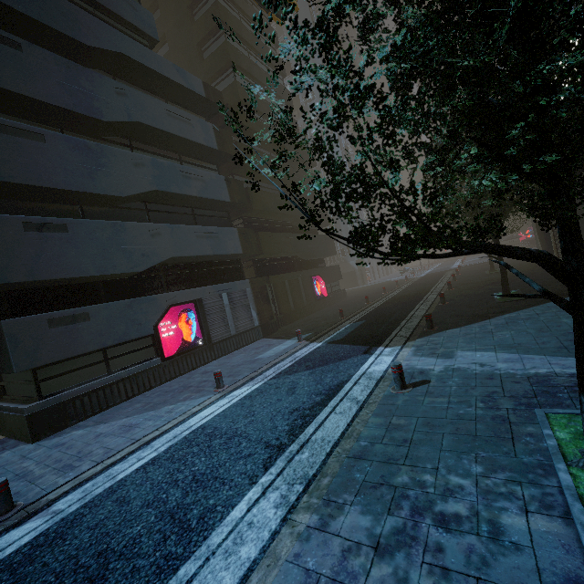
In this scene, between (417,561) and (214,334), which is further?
(214,334)

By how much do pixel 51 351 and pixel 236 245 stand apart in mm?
9768

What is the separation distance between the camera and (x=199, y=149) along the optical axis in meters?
16.0

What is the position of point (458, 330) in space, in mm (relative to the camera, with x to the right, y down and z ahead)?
(5333, 1242, 9352)

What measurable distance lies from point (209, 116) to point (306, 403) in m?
18.6

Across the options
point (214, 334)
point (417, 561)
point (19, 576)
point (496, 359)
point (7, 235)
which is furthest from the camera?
point (214, 334)

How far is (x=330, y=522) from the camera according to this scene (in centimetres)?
324

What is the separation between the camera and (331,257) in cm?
4581

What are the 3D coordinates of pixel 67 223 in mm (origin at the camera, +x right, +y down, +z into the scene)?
(-7480, -2291, 9711)

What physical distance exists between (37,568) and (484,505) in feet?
17.5

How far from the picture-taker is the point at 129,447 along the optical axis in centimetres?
645

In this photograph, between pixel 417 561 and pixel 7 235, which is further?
pixel 7 235

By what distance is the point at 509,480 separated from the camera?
3.24 m

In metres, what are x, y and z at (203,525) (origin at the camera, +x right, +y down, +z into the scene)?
(-1.13, 2.96, 3.70)

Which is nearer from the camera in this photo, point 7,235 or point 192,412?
point 192,412

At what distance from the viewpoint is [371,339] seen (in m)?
10.9

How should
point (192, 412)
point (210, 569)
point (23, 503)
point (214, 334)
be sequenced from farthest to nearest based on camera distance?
point (214, 334), point (192, 412), point (23, 503), point (210, 569)

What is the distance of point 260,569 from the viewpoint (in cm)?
291

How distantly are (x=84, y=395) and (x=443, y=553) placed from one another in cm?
1035

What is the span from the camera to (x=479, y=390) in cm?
535

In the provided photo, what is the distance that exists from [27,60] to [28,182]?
427 centimetres

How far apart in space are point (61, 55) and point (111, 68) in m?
2.10

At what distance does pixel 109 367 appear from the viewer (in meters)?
10.2
